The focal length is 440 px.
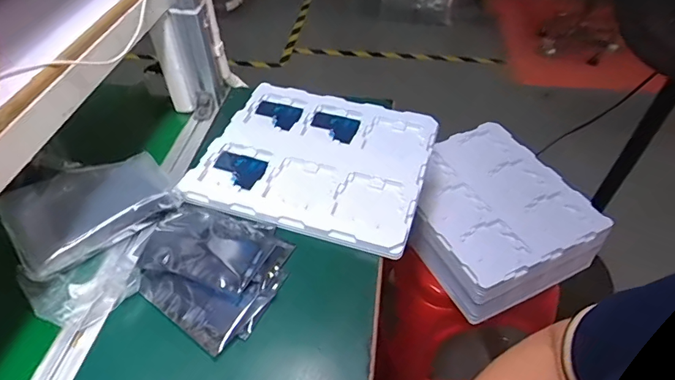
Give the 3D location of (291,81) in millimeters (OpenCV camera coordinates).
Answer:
(-238, -568, 2323)

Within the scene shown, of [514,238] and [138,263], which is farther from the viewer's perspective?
[514,238]

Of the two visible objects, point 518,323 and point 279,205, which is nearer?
point 279,205

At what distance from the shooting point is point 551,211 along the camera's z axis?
0.788 m

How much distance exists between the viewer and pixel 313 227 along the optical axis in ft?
1.864

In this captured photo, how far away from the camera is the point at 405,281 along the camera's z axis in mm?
845

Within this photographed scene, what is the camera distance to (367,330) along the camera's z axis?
497 mm

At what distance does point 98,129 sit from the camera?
83.9 cm

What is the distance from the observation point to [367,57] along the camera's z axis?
2313 mm

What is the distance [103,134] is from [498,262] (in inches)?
29.56

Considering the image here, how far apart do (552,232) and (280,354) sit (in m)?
0.522

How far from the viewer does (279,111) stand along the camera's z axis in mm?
744

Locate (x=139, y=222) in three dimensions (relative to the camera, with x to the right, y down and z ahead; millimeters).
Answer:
(-256, 42, 574)

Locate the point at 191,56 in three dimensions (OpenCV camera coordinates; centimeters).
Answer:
(-23.0, -21.0, 70.1)

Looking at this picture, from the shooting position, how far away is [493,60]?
2277mm

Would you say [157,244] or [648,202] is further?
[648,202]

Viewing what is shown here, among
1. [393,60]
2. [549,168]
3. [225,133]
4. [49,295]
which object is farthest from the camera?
[393,60]

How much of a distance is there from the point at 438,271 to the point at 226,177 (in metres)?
0.421

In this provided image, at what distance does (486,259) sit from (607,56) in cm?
203.0

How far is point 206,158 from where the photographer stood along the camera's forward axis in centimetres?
66.1

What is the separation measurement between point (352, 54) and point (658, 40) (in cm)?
170.4

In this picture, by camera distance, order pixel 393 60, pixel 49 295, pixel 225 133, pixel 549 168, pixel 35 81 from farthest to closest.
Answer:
pixel 393 60
pixel 549 168
pixel 225 133
pixel 49 295
pixel 35 81

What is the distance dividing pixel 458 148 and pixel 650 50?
1.160 feet
